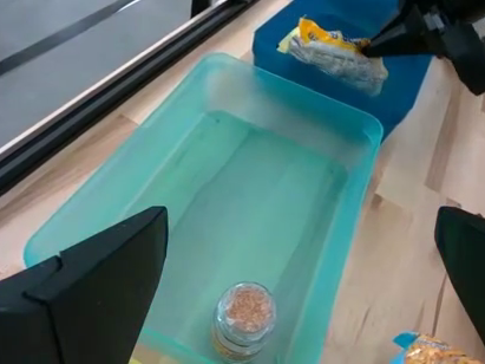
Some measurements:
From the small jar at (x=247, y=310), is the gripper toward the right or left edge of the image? Right.
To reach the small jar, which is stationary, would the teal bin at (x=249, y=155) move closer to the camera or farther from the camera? Closer.
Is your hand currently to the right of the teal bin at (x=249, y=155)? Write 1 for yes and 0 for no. 1
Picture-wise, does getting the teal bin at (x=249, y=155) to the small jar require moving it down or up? Down.
